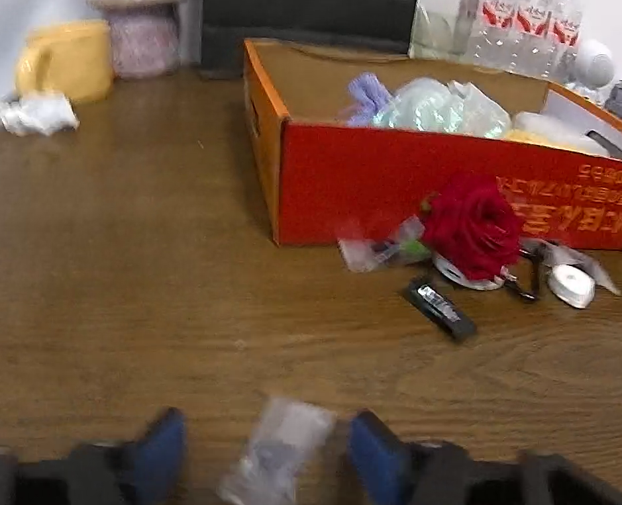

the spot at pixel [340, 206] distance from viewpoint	25.9 cm
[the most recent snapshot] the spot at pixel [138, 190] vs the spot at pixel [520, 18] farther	The spot at pixel [520, 18]
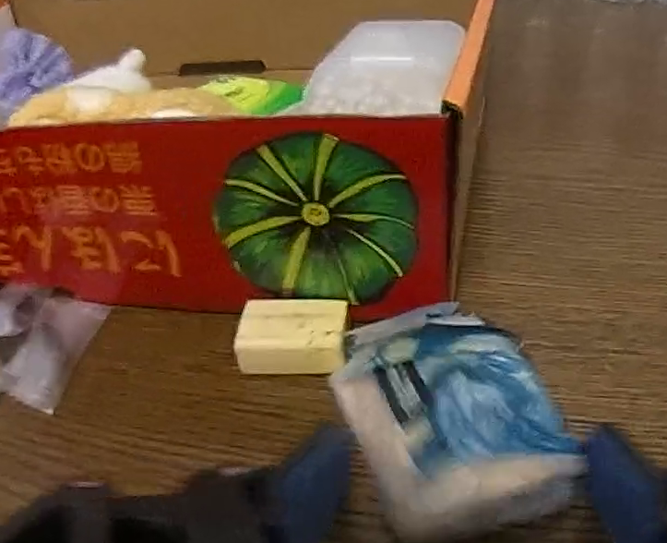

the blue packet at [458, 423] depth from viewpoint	14.9 cm
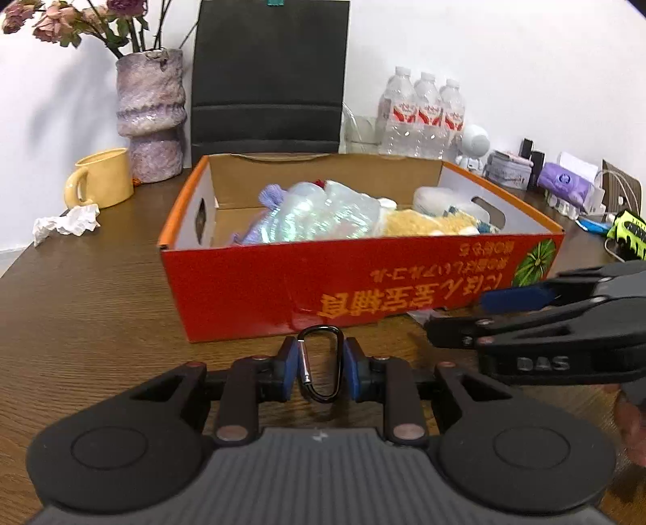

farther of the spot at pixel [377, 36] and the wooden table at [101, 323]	The spot at pixel [377, 36]
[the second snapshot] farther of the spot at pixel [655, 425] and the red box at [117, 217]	The red box at [117, 217]
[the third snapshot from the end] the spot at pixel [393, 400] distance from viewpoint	18.7 cm
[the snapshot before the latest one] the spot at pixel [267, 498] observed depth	9.3 cm
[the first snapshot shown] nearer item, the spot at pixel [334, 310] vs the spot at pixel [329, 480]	The spot at pixel [329, 480]
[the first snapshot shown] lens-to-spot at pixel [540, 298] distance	25.6 cm
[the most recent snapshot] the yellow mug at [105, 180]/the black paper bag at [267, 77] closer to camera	The yellow mug
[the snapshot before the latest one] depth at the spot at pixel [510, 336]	16.9 cm
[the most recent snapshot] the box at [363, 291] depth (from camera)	18.5 cm
